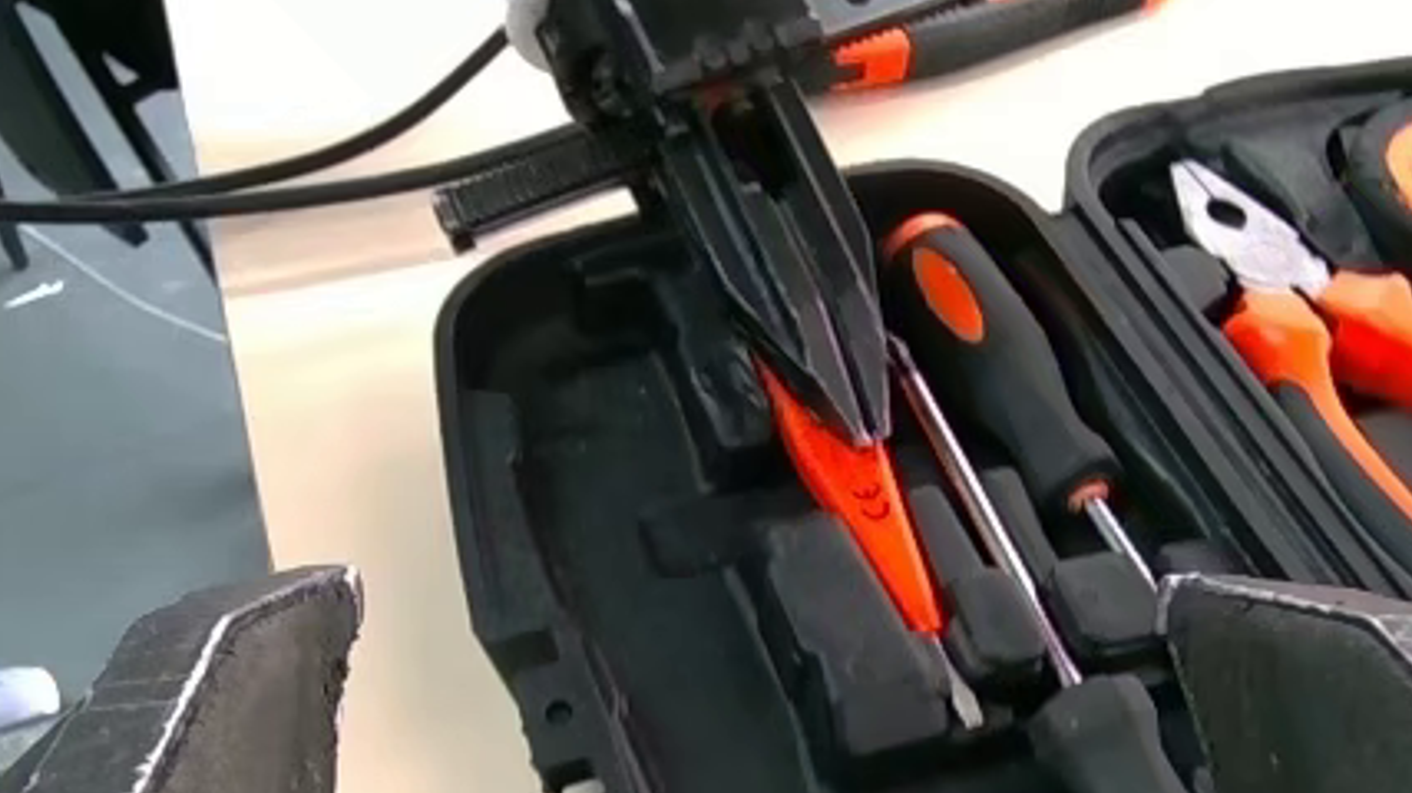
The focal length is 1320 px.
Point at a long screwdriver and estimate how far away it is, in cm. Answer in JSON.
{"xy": [980, 345], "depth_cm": 27.1}
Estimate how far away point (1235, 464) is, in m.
0.248
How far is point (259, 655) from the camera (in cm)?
8.1
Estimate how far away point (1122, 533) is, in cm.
24.8
